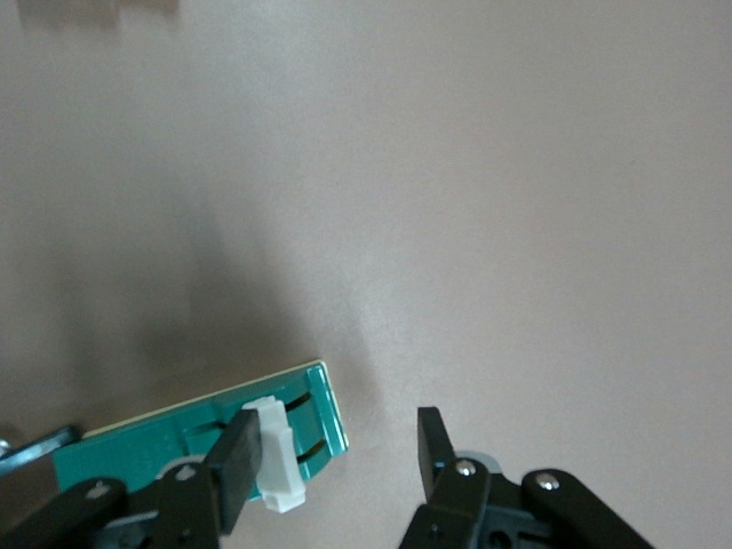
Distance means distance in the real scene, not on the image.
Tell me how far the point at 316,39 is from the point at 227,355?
0.179 m

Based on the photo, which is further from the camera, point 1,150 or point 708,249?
point 708,249

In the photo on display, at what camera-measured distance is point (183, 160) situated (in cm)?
22.8

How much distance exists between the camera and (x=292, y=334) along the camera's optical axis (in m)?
0.231

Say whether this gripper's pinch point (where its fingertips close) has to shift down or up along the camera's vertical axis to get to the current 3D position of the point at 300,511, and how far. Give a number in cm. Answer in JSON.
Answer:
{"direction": "down", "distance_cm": 6.1}

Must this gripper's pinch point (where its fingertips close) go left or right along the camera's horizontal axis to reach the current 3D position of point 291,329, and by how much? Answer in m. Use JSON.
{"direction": "left", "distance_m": 0.030}

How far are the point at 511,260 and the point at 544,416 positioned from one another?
9.2cm

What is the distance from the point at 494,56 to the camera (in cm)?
26.5

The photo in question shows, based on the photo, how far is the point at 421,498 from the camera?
0.779 feet

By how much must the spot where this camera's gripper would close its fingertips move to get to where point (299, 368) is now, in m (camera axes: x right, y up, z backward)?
(-0.023, 0.015, -0.052)

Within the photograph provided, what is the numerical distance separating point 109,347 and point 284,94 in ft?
0.520

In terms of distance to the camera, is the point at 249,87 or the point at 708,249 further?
the point at 708,249

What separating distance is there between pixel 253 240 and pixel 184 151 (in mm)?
58

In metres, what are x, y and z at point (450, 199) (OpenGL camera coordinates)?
(0.046, 0.044, -0.253)

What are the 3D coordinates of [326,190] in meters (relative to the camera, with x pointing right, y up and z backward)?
(-0.023, 0.047, -0.241)

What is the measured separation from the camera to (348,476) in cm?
23.1

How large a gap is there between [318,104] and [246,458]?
18.4 cm

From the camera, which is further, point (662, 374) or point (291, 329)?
point (662, 374)

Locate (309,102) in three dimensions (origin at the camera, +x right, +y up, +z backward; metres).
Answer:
(-0.033, 0.096, -0.242)

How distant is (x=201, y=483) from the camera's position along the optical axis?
4.40 inches

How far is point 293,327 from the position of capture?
0.232 m

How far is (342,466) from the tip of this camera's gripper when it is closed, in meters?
0.078

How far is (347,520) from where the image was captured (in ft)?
0.753

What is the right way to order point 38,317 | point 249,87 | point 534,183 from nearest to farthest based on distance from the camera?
point 38,317
point 249,87
point 534,183

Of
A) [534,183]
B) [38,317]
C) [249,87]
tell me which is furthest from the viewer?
[534,183]

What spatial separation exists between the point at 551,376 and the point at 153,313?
0.722 ft

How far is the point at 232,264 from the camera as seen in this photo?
22.9 cm
